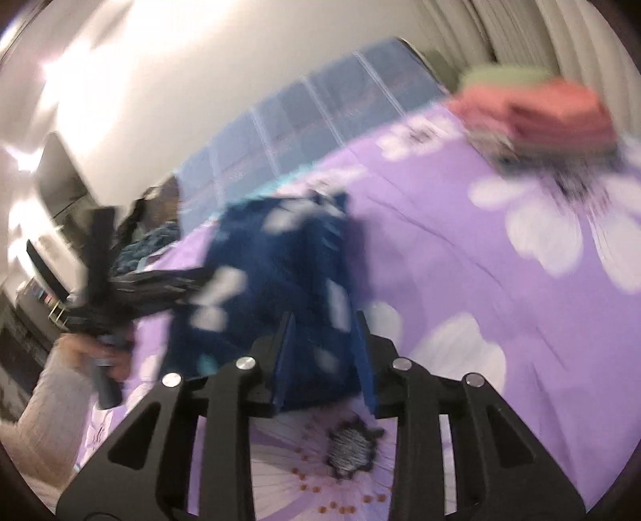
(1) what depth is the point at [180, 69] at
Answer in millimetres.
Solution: 1014 mm
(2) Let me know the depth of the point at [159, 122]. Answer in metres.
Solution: 1.182 m
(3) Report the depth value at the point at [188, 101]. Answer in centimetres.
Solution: 113.2 cm
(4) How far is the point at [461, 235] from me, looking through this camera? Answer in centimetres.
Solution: 20.4 cm
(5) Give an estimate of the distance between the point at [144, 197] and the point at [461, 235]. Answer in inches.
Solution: 69.2 in
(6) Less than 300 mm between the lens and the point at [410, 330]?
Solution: Yes
